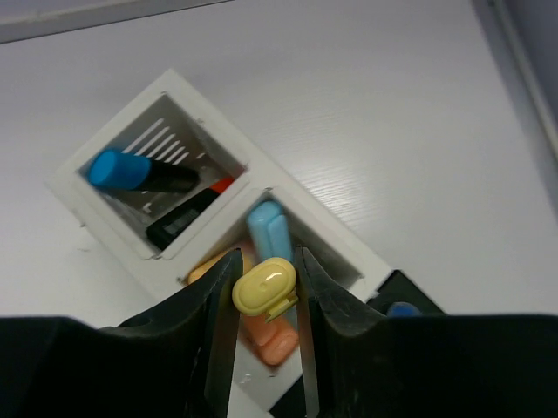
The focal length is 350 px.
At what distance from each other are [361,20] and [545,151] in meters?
0.243

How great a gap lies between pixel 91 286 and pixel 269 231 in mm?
207

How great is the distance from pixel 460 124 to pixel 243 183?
0.881 feet

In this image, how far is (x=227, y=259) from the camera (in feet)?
0.416

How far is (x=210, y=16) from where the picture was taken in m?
0.375

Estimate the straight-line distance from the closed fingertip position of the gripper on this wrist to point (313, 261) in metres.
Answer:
0.030

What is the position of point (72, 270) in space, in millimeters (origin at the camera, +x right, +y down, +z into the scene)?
(-193, 55, 318)

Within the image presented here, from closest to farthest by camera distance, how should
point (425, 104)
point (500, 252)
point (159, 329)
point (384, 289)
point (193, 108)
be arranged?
1. point (159, 329)
2. point (384, 289)
3. point (193, 108)
4. point (500, 252)
5. point (425, 104)

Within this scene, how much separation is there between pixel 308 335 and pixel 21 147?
381mm

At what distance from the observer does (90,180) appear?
0.208 metres

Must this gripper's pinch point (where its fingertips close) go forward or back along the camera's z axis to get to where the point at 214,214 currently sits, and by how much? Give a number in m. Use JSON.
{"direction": "forward", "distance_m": 0.052}

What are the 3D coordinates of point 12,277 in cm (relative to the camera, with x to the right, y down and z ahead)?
(-24.8, 6.1, 31.5)

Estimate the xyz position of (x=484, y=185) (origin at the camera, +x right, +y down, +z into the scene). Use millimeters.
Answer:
(204, -27, 343)

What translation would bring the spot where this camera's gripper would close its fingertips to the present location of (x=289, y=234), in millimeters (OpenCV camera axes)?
(11, -4, 77)

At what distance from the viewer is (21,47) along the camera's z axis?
1.187 ft

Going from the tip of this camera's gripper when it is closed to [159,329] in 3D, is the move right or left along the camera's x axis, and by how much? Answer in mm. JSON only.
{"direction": "left", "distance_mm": 19}

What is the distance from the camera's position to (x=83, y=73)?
0.357 m

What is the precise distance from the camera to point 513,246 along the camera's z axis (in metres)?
0.331

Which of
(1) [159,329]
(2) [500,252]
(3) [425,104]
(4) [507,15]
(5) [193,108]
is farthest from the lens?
(4) [507,15]

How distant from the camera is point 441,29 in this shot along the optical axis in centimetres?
37.9

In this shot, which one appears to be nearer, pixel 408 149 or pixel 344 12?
pixel 408 149

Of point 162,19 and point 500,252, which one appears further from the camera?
point 162,19

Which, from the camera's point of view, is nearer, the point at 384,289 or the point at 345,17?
the point at 384,289

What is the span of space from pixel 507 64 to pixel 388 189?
208mm

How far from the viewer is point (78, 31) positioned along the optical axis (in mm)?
366

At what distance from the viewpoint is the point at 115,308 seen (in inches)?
12.27

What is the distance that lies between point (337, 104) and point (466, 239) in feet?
0.609
